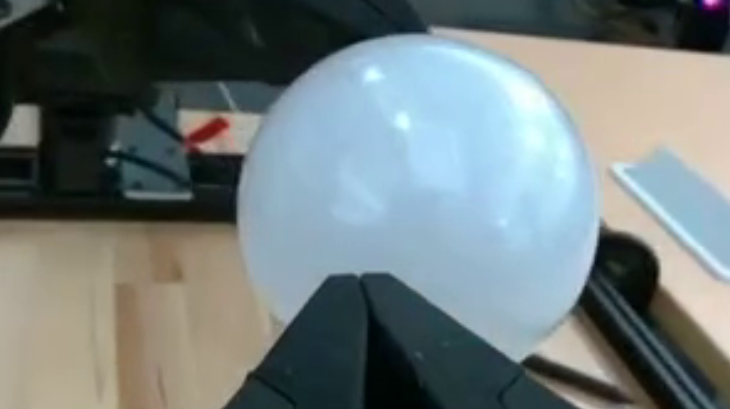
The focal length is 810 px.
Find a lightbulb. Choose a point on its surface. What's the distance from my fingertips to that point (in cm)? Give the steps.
Where the fingertips would meet: at (380, 308), depth ≈ 10.9 cm
Lightbulb: at (420, 178), depth ≈ 12.9 cm
Ahead = object depth - fingertip depth = 12.9 - 10.9 = 2.0 cm
Right of the fingertips ≈ 0.8 cm
Down from the fingertips ≈ -1.7 cm
Straight-line distance = √(ahead² + right² + down²) = √(2.0² + 0.8² + (-1.7)²) = 2.7 cm
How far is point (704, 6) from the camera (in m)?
3.232
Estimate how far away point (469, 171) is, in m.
0.130
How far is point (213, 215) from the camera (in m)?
0.595
